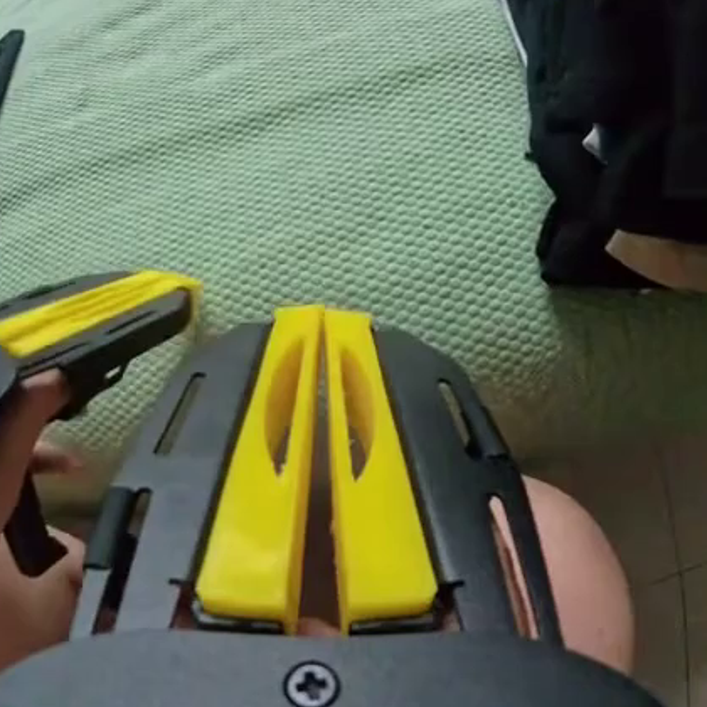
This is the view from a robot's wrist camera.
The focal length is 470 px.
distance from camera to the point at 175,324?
Somewhere near 8.7 inches.
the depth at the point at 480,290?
It's about 9.6 inches away.
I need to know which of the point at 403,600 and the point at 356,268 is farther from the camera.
The point at 356,268 sits farther back.
